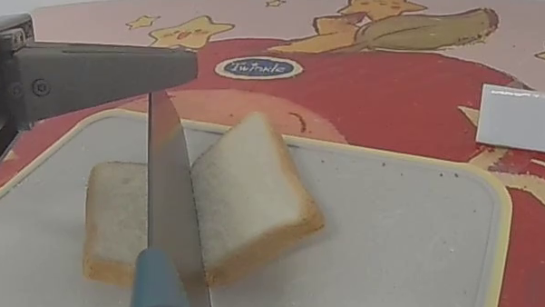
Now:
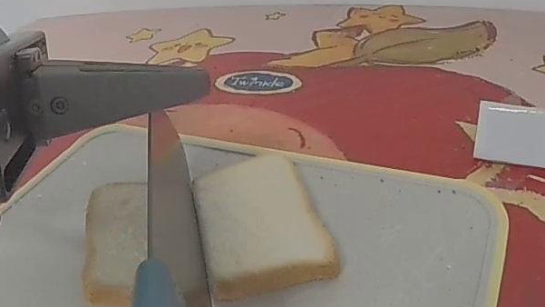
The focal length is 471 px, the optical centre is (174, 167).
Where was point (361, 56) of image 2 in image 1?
[362, 42]
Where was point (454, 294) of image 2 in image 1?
[457, 278]
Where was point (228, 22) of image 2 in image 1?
[228, 9]
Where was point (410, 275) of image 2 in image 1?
[412, 259]
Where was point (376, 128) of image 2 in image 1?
[377, 113]
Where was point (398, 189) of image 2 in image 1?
[400, 173]
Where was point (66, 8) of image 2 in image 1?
out of view
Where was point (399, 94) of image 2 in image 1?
[400, 79]
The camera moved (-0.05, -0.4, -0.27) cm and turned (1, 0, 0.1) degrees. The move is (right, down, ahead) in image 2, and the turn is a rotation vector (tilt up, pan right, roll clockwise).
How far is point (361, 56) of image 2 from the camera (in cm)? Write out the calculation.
In image 1: (362, 42)
Lens distortion: too large to triangulate
Estimated depth ≈ 31.0 cm
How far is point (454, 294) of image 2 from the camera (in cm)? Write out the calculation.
In image 1: (457, 278)
Lens distortion: too large to triangulate
Estimated depth ≈ 14.6 cm
